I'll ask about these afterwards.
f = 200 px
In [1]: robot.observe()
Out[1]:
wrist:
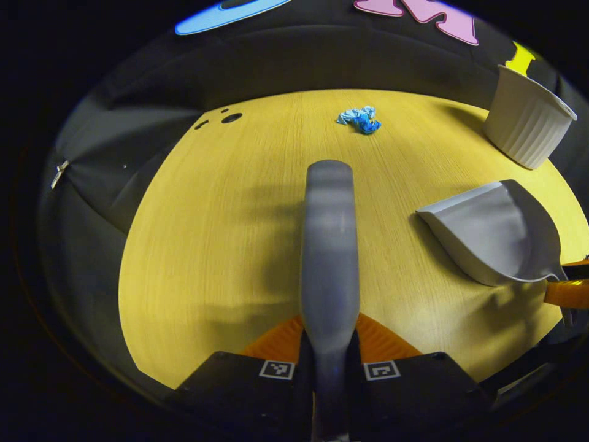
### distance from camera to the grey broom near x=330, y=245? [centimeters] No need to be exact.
11

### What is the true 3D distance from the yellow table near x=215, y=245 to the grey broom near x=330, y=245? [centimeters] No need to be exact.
14

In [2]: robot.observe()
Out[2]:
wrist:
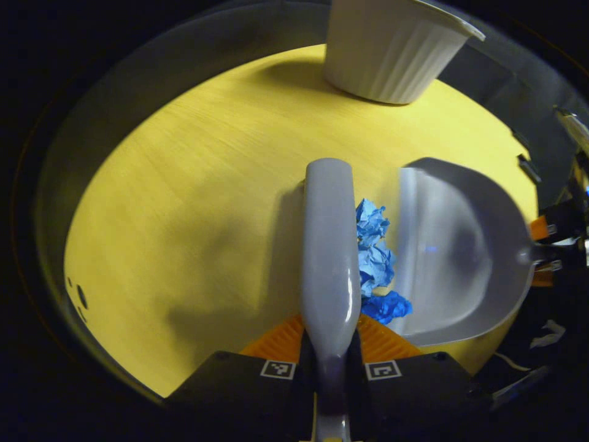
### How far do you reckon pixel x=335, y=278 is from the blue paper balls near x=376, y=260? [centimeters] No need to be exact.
4

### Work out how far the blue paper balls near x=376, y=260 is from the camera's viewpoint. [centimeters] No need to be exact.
13

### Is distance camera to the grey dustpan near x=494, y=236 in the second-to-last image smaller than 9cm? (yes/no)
no

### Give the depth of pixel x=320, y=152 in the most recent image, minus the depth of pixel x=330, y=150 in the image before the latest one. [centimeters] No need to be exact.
-8

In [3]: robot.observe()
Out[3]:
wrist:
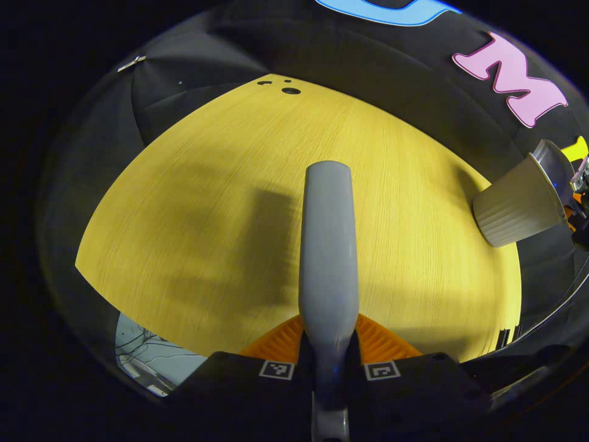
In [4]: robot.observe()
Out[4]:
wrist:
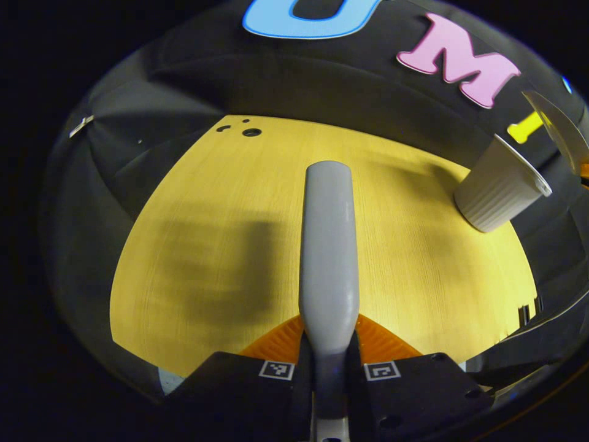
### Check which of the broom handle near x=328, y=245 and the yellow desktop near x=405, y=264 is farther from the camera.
yellow desktop

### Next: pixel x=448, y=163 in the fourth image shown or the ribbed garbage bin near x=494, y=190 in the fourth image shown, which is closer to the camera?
ribbed garbage bin near x=494, y=190 in the fourth image shown

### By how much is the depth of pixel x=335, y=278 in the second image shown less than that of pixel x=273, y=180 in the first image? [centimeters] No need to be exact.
14

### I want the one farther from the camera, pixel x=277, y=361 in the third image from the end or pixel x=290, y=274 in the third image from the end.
pixel x=290, y=274 in the third image from the end

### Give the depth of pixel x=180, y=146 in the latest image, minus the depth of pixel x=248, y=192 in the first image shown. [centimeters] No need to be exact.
26

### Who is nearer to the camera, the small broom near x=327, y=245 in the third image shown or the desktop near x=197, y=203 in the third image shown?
small broom

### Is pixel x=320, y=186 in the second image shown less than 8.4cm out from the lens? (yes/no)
no

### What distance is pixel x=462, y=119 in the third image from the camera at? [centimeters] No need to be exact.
36

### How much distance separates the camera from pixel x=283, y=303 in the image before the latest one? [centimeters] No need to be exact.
21

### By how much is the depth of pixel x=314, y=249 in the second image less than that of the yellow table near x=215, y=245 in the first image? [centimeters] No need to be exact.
9

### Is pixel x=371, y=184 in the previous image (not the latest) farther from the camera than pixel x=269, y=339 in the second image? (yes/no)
yes

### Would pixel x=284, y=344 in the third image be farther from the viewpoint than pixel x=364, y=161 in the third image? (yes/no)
no

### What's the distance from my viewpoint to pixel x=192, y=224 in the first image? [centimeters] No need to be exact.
23

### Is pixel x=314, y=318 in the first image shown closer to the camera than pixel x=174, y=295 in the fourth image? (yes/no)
yes

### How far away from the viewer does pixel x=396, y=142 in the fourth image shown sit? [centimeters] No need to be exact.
59

